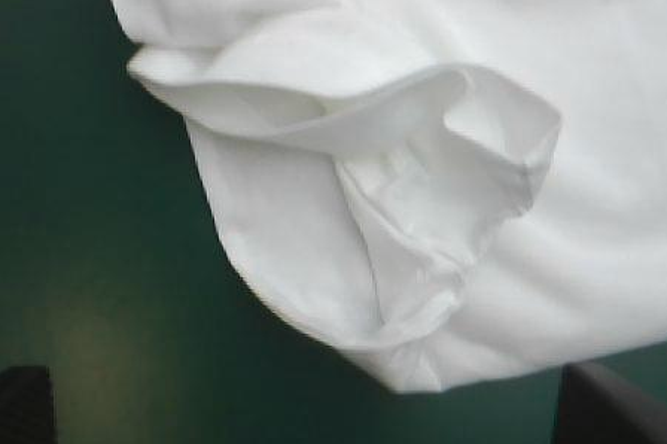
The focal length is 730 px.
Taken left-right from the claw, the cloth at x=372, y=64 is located 23 millimetres to the right.
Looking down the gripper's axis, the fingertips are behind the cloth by 144 millimetres.
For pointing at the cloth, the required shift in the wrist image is up.
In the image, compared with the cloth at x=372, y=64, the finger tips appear lower.
